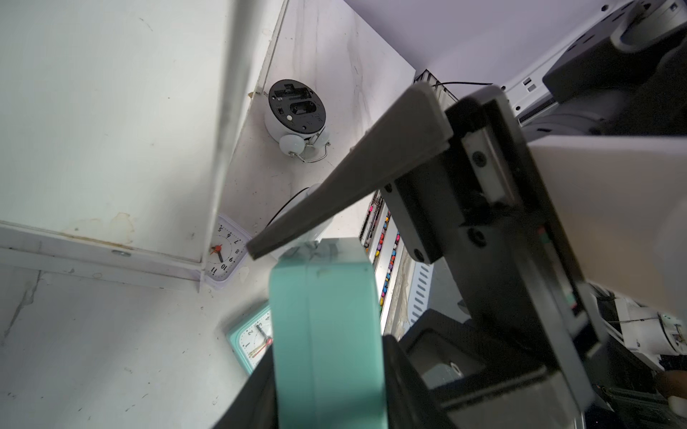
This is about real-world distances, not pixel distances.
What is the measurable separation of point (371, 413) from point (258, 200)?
11.47 inches

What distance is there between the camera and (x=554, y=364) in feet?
0.281

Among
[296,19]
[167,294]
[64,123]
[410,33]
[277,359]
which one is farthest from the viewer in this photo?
[410,33]

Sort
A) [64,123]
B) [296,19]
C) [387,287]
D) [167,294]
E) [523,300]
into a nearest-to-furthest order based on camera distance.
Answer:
1. [523,300]
2. [64,123]
3. [167,294]
4. [387,287]
5. [296,19]

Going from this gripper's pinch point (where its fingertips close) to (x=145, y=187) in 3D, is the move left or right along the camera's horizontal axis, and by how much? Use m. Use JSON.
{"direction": "left", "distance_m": 0.101}

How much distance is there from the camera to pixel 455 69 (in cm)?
64.3

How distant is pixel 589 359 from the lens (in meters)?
0.089

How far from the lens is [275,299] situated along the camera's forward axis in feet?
0.223

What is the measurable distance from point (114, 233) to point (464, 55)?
29.84 inches

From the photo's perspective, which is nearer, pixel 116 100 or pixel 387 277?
pixel 116 100

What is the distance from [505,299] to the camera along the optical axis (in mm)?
96

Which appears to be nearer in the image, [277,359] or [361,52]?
[277,359]

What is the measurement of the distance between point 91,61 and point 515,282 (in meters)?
0.228

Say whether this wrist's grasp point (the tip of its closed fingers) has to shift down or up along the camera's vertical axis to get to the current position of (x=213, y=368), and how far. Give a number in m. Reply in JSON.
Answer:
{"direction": "down", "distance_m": 0.101}

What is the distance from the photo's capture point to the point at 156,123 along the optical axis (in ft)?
0.455

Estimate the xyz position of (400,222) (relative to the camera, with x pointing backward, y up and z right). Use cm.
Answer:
(-13.7, -0.6, 3.6)

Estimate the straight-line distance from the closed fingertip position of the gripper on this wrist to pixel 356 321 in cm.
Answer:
3.4

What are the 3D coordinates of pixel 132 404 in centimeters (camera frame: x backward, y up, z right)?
(-21.2, -16.0, -18.1)

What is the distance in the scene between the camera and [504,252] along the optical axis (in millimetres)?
87

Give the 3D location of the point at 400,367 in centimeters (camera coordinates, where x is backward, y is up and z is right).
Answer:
(-7.6, -4.6, 2.0)

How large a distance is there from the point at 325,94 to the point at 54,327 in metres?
0.444

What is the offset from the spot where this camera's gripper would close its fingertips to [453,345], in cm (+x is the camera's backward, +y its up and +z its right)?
(-1.8, -0.8, 5.4)

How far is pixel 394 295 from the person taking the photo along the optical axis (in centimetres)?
38.4

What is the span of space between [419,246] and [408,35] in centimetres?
67.6

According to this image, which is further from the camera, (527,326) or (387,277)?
(387,277)

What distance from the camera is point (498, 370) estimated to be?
0.297ft

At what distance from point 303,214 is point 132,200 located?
0.099 metres
